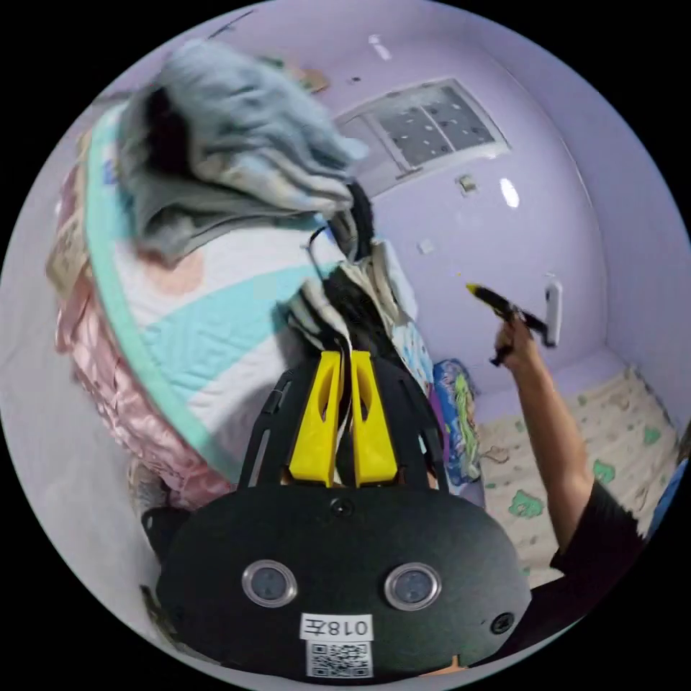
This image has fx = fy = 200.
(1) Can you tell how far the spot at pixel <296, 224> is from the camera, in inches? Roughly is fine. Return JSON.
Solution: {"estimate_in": 16}
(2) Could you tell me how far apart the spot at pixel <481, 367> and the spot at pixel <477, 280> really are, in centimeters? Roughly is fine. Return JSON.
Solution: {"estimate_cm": 103}
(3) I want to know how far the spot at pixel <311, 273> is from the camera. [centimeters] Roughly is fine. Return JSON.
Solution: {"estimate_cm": 41}
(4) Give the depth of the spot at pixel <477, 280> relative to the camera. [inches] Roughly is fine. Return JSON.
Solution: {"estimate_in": 68}
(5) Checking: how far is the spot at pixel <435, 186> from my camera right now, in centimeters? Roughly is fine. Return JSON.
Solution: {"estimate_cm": 141}
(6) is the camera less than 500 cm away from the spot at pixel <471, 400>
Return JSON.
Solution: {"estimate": true}
